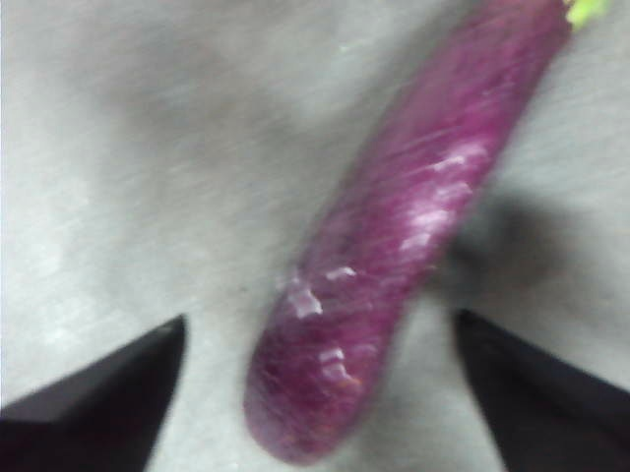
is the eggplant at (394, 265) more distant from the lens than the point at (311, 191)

Nope

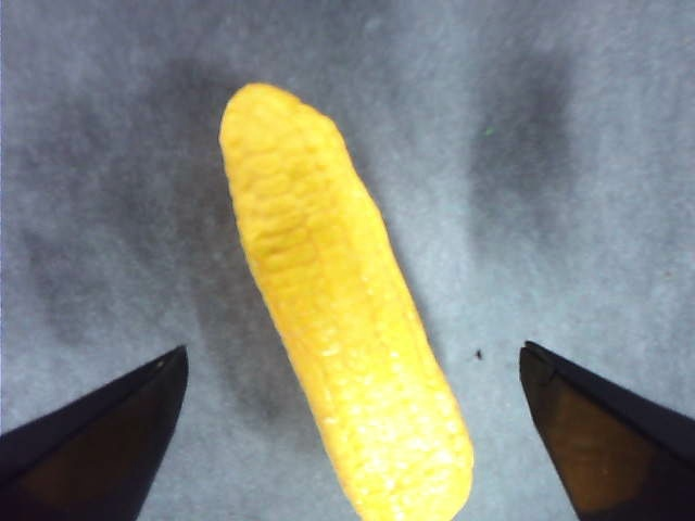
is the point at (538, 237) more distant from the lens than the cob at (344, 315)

Yep

